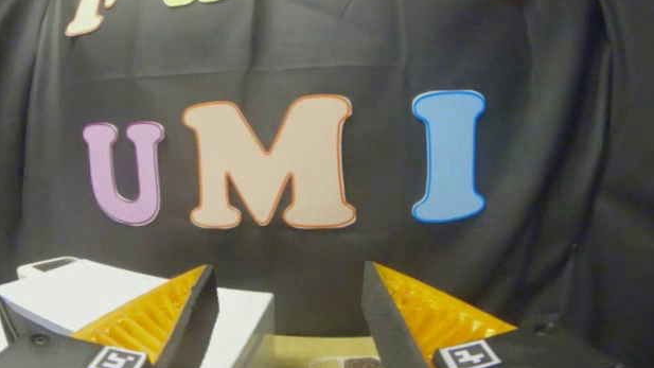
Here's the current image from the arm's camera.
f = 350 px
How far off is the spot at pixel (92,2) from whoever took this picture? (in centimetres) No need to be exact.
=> roughly 69 centimetres
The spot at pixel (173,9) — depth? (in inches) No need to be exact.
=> roughly 26 inches
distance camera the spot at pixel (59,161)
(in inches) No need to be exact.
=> roughly 30 inches
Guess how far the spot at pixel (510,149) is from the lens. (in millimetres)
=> roughly 639 millimetres
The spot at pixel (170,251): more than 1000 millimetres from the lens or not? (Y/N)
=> N
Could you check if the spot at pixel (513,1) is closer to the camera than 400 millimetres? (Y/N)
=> N
